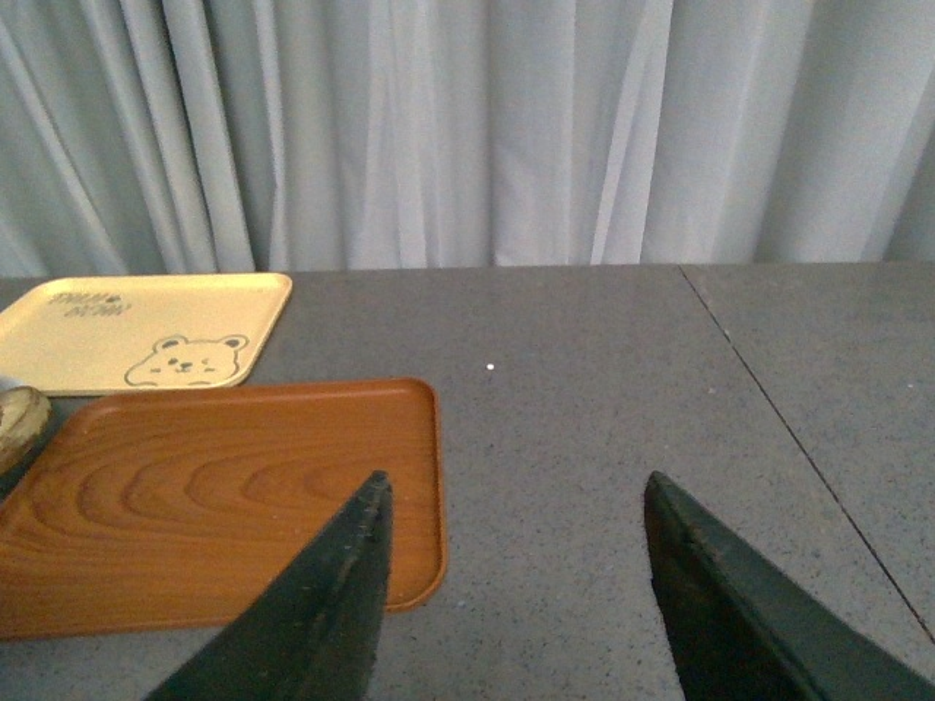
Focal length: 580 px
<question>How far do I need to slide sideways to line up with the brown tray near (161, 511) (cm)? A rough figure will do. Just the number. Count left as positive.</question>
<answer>+23</answer>
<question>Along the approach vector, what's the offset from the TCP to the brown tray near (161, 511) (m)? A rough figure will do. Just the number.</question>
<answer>0.22</answer>
